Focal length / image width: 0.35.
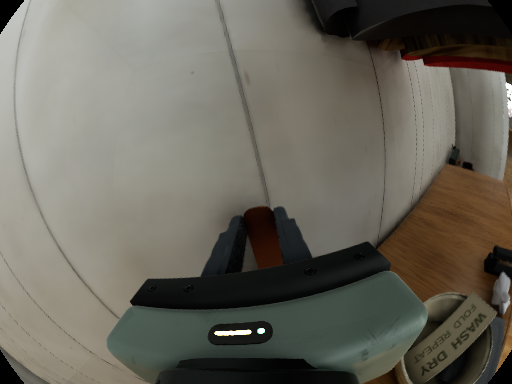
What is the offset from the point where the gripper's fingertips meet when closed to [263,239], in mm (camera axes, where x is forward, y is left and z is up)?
(7, -4, -20)

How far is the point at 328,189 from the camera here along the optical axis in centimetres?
27.3

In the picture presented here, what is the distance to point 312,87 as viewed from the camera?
0.702 ft

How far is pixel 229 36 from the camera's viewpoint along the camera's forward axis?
0.15m

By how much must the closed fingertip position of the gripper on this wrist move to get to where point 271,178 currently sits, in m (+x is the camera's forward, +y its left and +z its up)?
(0.044, -0.016, 0.048)

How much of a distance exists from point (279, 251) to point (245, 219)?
5.6cm

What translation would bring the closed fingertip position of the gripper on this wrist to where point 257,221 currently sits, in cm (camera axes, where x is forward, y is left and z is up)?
(-0.1, 0.2, 0.1)

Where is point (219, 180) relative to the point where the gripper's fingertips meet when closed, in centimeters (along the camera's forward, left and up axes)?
(1.8, 4.5, 4.4)

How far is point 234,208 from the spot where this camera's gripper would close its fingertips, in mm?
47

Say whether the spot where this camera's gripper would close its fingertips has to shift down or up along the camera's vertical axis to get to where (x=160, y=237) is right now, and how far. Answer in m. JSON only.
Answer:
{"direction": "down", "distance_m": 0.023}

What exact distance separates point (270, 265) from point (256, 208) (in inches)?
3.07

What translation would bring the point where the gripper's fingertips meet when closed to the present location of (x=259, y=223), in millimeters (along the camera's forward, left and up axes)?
(0, 0, -1)

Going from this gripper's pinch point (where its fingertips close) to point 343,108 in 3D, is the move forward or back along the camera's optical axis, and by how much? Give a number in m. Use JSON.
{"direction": "forward", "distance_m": 0.062}

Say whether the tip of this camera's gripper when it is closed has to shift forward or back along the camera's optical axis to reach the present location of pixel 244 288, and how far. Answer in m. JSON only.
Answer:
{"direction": "back", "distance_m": 0.122}

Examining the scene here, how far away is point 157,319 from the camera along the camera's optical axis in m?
0.05

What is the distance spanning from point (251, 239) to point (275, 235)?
1.02 inches

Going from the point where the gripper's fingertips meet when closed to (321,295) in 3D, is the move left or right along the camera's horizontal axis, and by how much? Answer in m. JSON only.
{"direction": "right", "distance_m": 0.017}

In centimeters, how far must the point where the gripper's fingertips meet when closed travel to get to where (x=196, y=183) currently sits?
8.0

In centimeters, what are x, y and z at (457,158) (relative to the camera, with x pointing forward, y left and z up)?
(68.3, -141.8, 23.6)

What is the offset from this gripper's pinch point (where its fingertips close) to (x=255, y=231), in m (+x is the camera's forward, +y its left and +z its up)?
(0.003, 0.004, -0.010)
